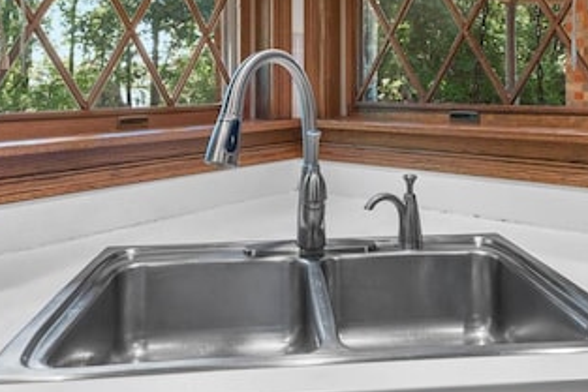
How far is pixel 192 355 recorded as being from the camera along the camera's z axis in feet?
3.72

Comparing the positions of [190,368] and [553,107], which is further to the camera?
[553,107]

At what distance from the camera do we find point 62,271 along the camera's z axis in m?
1.10

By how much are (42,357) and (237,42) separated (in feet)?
3.93

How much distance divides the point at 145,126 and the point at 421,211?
2.58ft

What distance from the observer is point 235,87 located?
108 cm

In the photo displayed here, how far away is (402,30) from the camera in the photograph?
1657 mm

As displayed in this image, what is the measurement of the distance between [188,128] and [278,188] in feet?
1.22

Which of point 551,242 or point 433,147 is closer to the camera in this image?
point 551,242

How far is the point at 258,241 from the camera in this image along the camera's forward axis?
49.8 inches

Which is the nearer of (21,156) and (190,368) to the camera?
(190,368)

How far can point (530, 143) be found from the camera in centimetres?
134

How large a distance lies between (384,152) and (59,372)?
1110 mm

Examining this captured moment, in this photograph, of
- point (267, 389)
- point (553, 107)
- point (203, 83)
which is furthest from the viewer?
point (203, 83)

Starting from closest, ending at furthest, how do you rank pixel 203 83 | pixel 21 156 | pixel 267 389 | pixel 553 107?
pixel 267 389 < pixel 21 156 < pixel 553 107 < pixel 203 83

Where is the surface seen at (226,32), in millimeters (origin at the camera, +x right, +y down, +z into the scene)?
(-216, -529, 1741)

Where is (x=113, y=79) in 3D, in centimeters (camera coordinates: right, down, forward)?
(-47, -31, 145)

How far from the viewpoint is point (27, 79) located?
4.22ft

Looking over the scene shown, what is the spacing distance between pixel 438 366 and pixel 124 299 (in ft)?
2.14

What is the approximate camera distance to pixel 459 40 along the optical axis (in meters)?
1.53

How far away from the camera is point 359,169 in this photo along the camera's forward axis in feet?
5.47

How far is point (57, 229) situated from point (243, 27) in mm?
860

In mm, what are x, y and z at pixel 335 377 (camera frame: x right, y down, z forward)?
(51, 214, 705)
